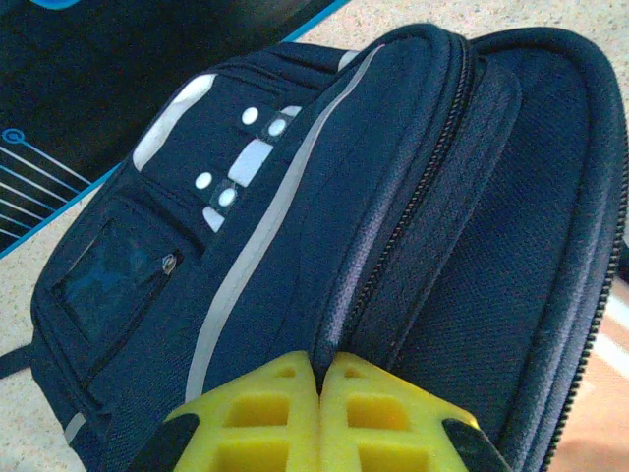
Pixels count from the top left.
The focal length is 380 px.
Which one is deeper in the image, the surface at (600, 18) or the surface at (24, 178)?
The surface at (24, 178).

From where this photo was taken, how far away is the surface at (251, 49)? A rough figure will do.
Roughly 0.44 metres.

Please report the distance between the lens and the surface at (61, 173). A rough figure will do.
Roughly 0.43 metres.

